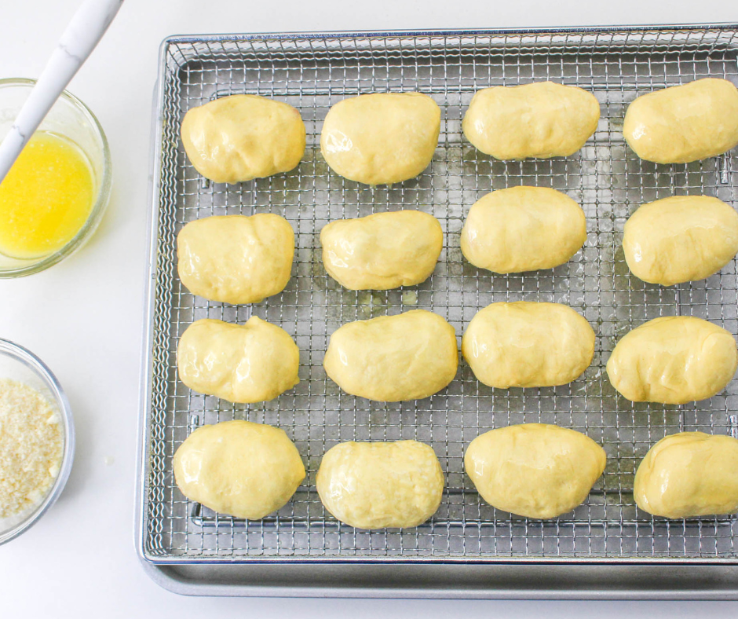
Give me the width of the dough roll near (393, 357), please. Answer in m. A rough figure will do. Around 0.05 meters.
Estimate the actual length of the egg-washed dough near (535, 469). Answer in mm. Around 73 millimeters.
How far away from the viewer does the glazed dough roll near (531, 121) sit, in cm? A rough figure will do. Around 51 centimeters.
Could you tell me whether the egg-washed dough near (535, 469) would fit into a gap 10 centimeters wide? Yes.
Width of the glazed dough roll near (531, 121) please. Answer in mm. Around 38 millimeters.
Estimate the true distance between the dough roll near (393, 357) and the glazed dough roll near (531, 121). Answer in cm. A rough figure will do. Around 15 centimeters.
